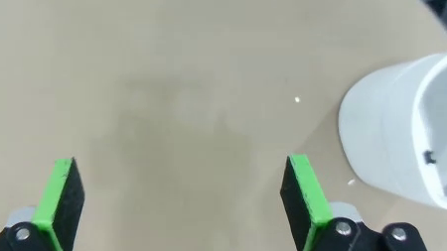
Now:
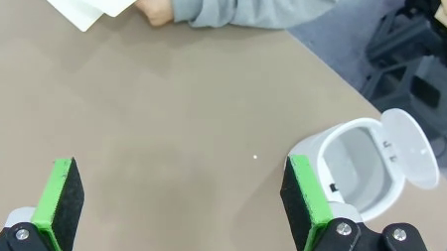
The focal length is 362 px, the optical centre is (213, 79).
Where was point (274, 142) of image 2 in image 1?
[325, 78]
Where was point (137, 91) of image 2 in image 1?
[120, 0]
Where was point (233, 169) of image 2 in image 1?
[265, 117]
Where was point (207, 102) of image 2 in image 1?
[225, 15]
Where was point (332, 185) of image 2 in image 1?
[427, 153]
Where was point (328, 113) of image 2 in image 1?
[396, 39]
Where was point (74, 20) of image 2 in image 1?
out of view
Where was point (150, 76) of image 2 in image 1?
out of view
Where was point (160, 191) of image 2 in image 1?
[153, 152]
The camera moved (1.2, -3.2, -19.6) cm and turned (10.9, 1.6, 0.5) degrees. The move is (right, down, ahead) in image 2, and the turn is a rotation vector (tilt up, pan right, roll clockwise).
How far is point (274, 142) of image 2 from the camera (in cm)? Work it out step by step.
Same point in image 1: (325, 78)
Lens distortion: small
Without the rotation = (325, 78) rotated by (-10.9, -1.6, -0.5) degrees = (316, 146)
Shift in x = 316 - 274 = 42 px
Pixels from centre = 316 - 213 = 103 px
Depth = (focal length * move right - pixels from centre * move ahead) / shift = (362 * 1.2 - 103 * (-19.6)) / 42 = (434.4 - (-2018.8)) / 42 = 2453.2 / 42 = 58.4 cm
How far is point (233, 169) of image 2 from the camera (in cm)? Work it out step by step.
Same point in image 1: (265, 117)
Lens distortion: small
Without the rotation = (265, 117) rotated by (-10.9, -1.6, -0.5) degrees = (257, 188)
Shift in x = 257 - 233 = 24 px
Pixels from centre = 257 - 213 = 44 px
Depth = (focal length * move right - pixels from centre * move ahead) / shift = (362 * 1.2 - 44 * (-19.6)) / 24 = (434.4 - (-862.4)) / 24 = 1296.8 / 24 = 54.0 cm
